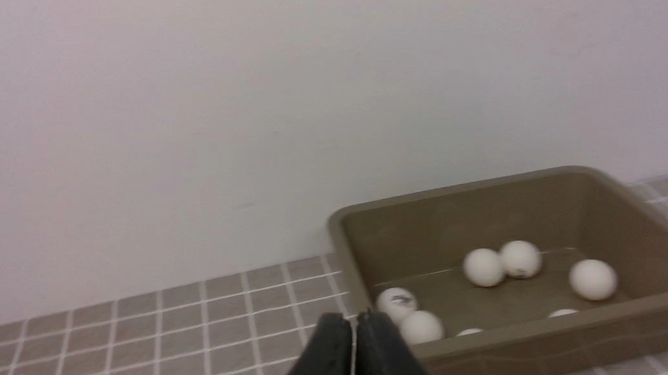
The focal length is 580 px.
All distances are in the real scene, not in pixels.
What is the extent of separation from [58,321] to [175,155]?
0.217 meters

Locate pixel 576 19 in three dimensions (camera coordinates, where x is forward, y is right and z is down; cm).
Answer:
(64.3, 26.6, -18.4)

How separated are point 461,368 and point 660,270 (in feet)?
0.657

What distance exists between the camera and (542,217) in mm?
635

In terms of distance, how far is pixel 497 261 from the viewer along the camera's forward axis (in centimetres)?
59.2

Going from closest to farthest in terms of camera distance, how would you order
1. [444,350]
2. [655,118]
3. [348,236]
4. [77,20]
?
[444,350], [77,20], [348,236], [655,118]

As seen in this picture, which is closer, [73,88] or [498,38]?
[73,88]

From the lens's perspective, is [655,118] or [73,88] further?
[655,118]

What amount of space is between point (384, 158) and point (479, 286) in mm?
175

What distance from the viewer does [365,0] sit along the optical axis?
22.49 inches

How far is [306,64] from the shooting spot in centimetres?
58.3

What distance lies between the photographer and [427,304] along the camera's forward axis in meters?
0.577

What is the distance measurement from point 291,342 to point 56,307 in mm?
270

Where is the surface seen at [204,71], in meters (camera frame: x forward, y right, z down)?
(0.560, -0.123, -0.110)

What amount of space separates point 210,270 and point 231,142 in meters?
0.158

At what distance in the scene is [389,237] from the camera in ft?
2.020

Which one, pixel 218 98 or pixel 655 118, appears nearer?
pixel 218 98

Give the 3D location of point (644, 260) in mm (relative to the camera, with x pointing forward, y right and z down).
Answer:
(516, 279, 66)

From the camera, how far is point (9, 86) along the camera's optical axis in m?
0.519

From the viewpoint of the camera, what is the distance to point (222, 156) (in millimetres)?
603

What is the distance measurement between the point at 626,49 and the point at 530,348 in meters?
0.405

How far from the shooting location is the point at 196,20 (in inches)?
21.14

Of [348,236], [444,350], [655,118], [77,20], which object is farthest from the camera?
[655,118]
